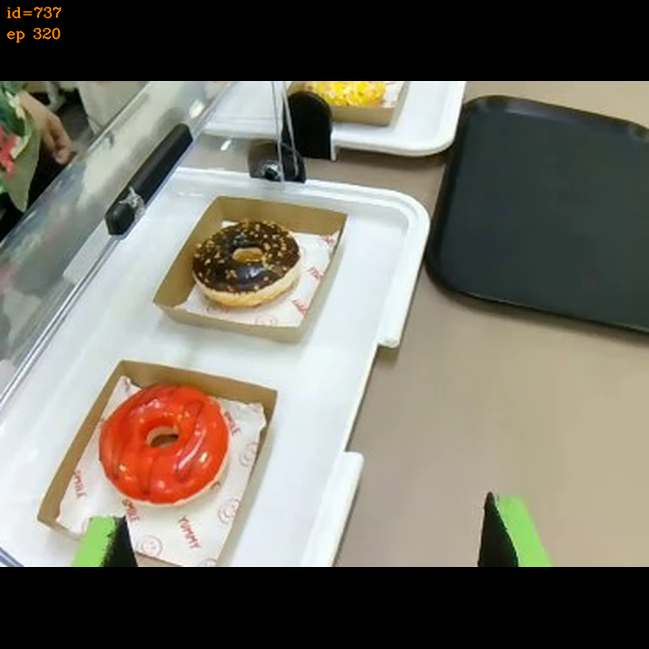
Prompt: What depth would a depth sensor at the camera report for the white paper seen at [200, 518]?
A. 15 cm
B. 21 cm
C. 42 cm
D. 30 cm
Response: C.

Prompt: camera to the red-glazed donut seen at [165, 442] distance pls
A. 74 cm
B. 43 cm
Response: B.

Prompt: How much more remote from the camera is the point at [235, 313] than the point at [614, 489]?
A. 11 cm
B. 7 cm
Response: A.

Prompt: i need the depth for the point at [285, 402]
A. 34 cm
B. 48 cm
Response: B.

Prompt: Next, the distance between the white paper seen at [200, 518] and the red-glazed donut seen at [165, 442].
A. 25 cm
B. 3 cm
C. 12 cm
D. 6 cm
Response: D.

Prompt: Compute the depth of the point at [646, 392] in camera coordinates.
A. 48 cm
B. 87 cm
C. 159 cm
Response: A.

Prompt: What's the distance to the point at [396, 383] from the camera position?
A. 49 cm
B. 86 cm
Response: A.

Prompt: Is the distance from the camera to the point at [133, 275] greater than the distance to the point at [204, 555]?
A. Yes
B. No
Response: A.

